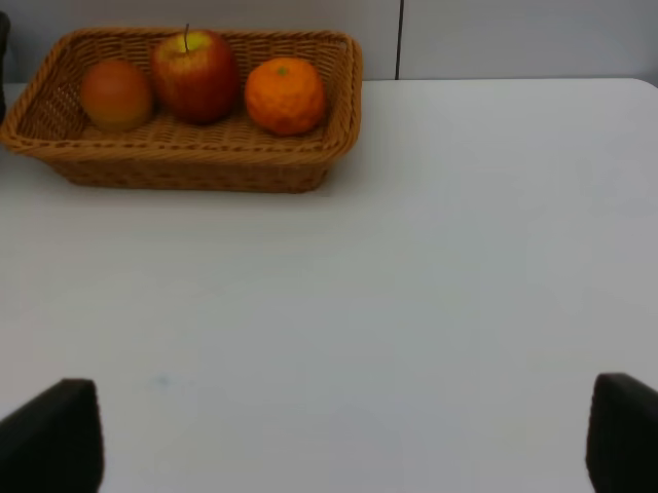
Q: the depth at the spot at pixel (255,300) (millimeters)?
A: 483
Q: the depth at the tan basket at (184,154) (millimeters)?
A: 500
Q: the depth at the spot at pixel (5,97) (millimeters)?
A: 663
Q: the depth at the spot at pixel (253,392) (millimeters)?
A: 430
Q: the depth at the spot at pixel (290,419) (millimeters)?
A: 417
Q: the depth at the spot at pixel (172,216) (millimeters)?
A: 544
